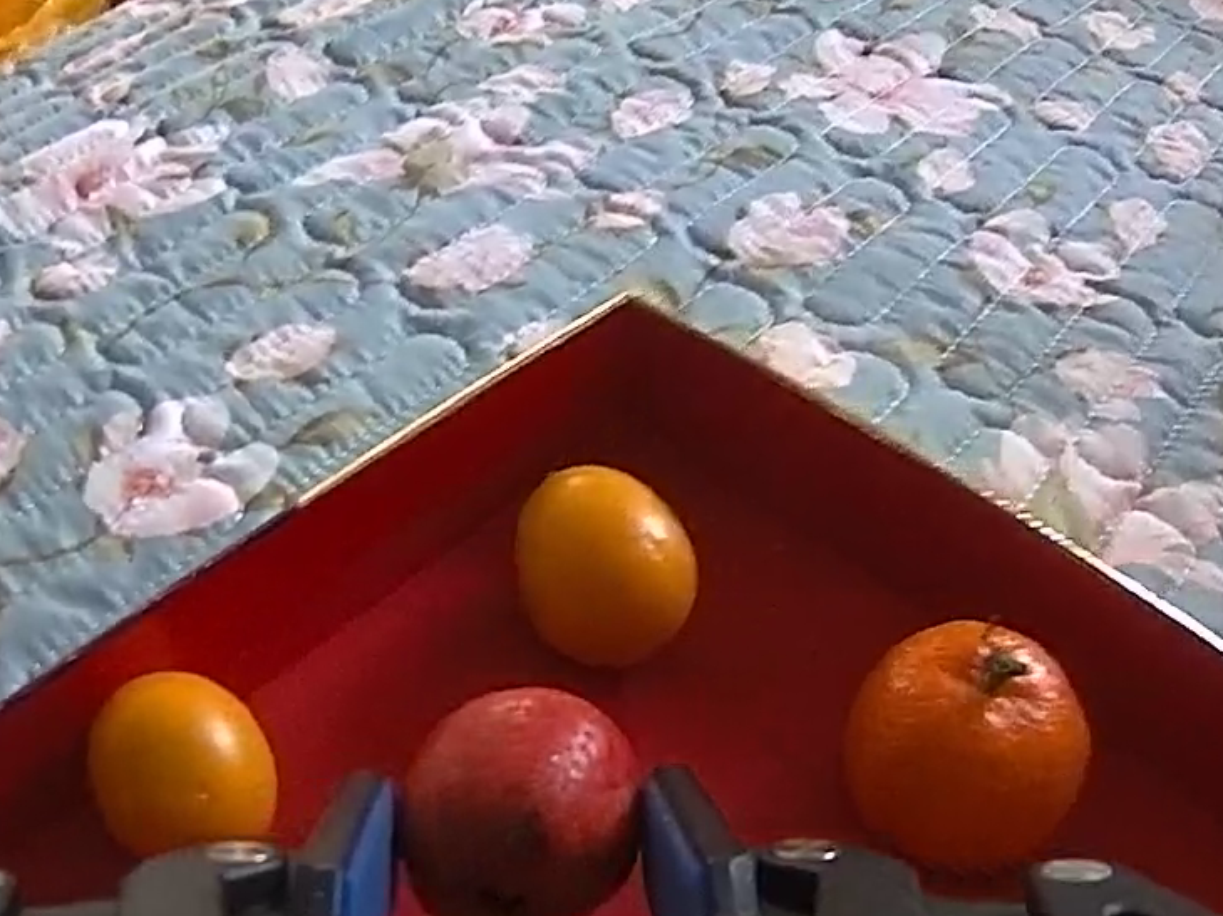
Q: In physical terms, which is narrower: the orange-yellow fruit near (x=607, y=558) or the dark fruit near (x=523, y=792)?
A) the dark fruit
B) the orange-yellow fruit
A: A
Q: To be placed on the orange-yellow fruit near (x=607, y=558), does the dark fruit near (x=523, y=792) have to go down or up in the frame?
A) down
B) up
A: B
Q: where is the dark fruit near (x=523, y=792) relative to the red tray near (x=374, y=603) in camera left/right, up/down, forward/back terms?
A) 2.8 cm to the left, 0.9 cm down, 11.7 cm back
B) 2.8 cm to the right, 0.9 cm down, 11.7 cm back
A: B
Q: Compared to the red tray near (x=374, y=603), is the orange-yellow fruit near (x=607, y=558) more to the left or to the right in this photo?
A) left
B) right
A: B
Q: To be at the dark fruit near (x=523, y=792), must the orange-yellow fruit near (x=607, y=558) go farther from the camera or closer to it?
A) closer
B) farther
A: A
